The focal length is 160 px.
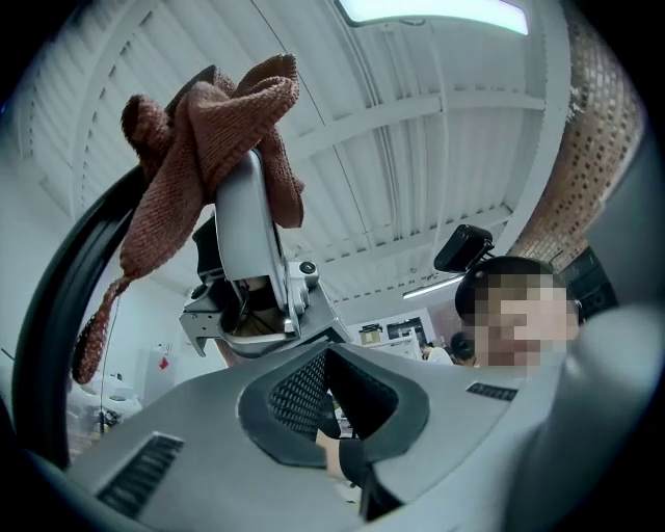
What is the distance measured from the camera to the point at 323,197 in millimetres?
1384

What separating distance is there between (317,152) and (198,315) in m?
1.264

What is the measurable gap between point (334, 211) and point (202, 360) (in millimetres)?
3565

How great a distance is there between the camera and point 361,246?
2005mm

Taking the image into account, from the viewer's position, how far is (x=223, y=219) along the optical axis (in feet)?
0.355

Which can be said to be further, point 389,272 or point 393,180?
point 389,272

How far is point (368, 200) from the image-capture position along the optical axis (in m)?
1.429

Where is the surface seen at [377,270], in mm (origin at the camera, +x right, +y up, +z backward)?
(810, -176, -2541)

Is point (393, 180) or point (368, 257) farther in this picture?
point (368, 257)

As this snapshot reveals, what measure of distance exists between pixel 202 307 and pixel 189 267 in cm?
293.4

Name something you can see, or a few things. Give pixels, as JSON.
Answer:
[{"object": "cloth", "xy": [208, 135]}]

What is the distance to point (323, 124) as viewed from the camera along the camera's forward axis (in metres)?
0.875

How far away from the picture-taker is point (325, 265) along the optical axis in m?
2.251

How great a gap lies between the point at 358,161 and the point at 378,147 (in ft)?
0.630

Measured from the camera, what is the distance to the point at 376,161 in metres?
1.122

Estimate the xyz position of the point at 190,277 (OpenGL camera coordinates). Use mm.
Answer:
(-2576, -334, -2352)

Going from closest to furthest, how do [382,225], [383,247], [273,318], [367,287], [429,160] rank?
[273,318] < [429,160] < [382,225] < [383,247] < [367,287]

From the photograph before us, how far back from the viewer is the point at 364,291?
3.197 meters
